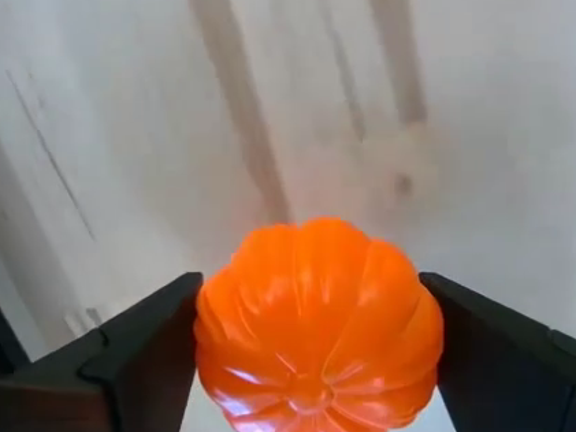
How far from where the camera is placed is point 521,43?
11.7 centimetres

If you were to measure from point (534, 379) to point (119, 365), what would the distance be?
0.201ft

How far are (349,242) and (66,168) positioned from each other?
8.2 cm

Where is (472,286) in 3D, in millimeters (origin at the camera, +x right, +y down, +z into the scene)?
(59, 23, 143)

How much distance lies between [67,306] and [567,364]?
13.1 centimetres

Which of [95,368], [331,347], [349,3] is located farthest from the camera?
[349,3]

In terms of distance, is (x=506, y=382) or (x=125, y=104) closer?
(x=506, y=382)

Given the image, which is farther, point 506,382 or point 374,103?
point 374,103

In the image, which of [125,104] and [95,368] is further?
[125,104]

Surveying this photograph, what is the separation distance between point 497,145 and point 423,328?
0.07 metres

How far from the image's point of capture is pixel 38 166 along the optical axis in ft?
0.39

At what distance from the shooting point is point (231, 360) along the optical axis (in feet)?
0.27

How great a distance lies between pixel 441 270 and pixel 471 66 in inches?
2.40

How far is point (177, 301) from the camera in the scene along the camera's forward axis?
87mm

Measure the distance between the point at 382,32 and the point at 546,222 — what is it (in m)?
0.08

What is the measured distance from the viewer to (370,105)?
0.12 meters

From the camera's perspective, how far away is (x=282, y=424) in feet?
0.28

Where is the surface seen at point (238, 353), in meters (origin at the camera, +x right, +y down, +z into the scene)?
(-0.009, 0.026, 0.083)

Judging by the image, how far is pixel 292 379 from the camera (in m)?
0.08

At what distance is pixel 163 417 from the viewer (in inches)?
3.09

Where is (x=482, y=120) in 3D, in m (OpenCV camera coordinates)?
(0.054, -0.026, 0.123)

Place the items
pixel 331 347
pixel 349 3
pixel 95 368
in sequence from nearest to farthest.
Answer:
1. pixel 95 368
2. pixel 331 347
3. pixel 349 3

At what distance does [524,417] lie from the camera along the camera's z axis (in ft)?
0.23
